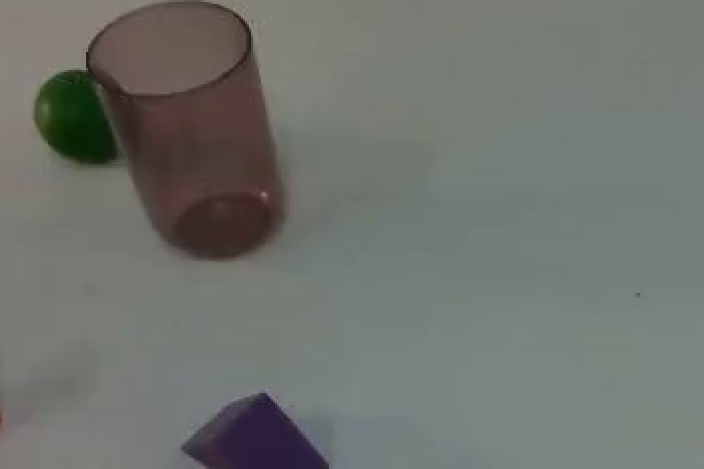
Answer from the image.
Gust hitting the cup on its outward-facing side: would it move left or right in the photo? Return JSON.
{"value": "right"}

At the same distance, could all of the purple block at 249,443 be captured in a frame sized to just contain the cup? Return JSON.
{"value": "yes"}

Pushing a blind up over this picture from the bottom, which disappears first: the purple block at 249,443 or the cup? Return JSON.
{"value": "the purple block"}

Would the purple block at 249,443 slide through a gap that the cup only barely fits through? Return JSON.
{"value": "yes"}

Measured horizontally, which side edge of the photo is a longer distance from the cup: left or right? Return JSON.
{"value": "right"}

